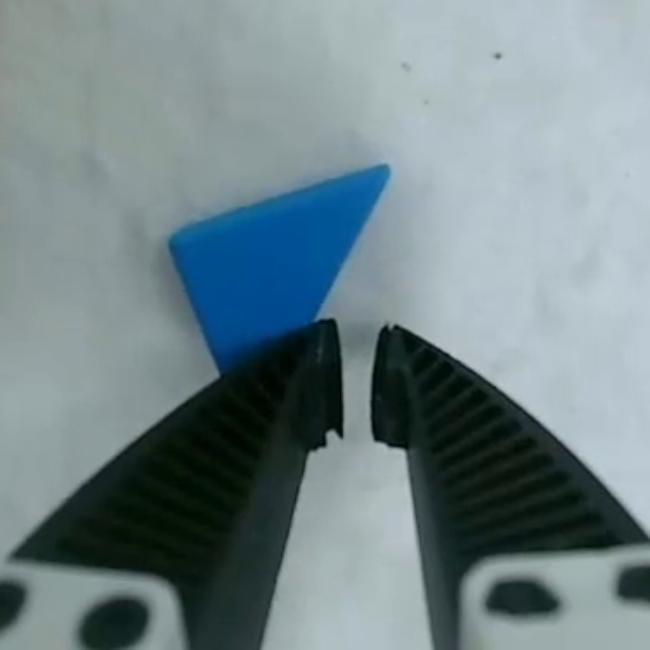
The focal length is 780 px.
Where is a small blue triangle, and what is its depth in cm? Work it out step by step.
Location: (273, 266)
Edges: (273, 198), (320, 308)
Apparent span = √((320 - 273)² + (308 - 198)²) = 120 px
Physical span ≈ 1.8 cm
Distance = focal length · physical span / apparent span = 780 · 1.8 / 120 = 11.7 cm
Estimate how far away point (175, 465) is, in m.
0.09
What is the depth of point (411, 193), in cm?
11.8
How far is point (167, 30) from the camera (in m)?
0.11
